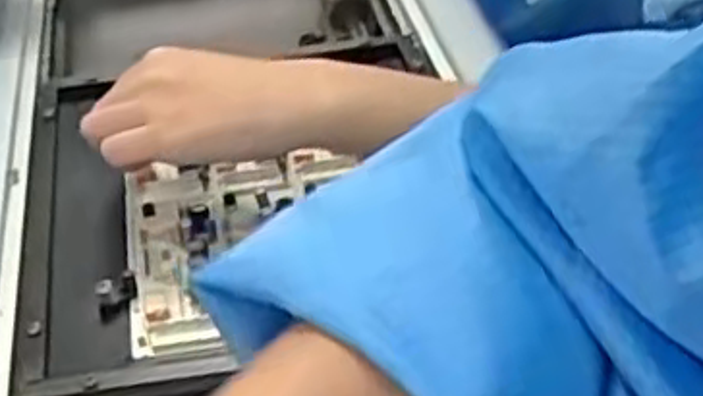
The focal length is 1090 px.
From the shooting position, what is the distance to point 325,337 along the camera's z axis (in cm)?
33.2

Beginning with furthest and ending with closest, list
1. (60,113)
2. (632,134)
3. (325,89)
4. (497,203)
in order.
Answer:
(60,113), (325,89), (497,203), (632,134)

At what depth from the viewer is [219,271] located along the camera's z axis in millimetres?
390

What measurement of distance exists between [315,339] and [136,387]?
0.15 meters

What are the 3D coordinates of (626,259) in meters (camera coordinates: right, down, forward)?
(0.078, 0.017, 0.325)

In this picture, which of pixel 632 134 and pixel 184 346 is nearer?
pixel 632 134

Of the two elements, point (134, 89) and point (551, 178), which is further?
point (134, 89)

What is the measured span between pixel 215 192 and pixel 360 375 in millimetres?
262

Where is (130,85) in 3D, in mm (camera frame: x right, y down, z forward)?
(-104, -52, 504)

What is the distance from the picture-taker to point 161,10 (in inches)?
36.76

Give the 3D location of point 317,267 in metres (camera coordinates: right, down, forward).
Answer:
(-0.011, 0.022, 0.355)

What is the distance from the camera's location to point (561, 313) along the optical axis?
0.35 meters

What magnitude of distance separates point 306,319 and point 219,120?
0.594 ft

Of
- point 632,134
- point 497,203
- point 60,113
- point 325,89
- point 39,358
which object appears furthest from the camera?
point 60,113

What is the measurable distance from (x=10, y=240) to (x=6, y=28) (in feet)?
0.68

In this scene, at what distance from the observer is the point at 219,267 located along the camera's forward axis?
39.2 centimetres

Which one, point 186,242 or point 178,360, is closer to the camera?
point 178,360

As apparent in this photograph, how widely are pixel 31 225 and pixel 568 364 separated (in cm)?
30.1

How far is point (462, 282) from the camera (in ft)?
1.12

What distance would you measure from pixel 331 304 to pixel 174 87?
0.19 metres

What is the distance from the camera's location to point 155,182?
555 mm

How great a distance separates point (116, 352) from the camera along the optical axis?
49.2cm

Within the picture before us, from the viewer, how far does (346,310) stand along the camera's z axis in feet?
1.11
